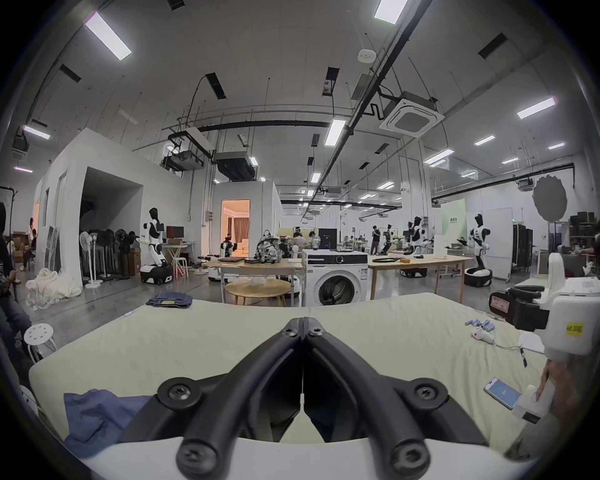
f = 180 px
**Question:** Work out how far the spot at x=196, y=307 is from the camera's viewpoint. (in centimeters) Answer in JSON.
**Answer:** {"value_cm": 89.4}

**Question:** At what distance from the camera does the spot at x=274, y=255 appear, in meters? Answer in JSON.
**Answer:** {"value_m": 1.757}

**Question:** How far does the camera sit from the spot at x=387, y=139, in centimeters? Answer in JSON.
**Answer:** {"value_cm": 624.1}

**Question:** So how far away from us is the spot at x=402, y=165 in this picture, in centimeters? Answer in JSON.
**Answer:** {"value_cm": 626.8}

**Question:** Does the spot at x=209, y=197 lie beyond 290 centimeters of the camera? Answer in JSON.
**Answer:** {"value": true}

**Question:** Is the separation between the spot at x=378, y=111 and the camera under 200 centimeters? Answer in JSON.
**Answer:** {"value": false}

